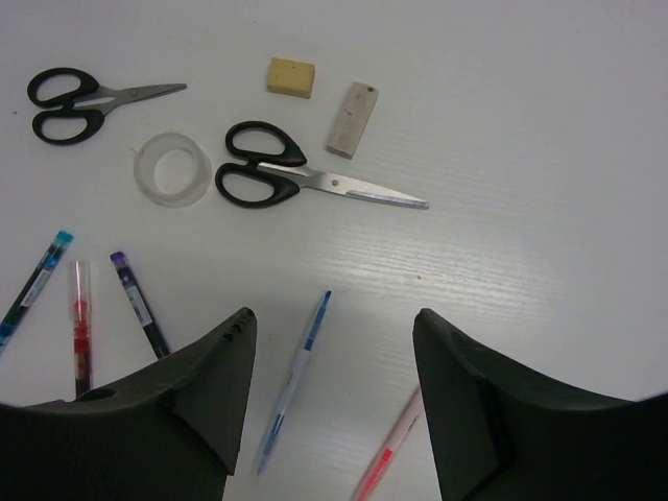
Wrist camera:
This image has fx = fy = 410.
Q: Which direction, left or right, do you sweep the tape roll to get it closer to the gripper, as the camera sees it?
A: Right
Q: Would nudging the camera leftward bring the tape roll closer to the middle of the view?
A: Yes
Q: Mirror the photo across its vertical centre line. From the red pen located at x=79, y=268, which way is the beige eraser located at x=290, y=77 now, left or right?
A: Left
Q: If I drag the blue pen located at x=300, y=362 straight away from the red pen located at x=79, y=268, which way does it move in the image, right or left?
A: Right
